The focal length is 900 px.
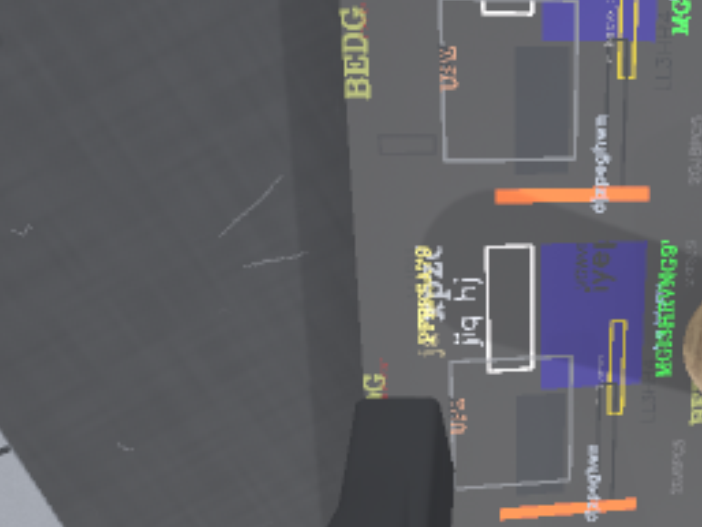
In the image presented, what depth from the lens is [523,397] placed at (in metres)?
0.197

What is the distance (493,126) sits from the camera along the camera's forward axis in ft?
0.603

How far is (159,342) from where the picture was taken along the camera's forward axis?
0.684ft

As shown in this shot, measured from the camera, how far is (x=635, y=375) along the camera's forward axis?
195 millimetres

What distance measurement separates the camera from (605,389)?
19.6 centimetres

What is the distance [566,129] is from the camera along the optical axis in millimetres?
183

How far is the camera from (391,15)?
0.180 metres

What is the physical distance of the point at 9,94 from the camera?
0.197 m
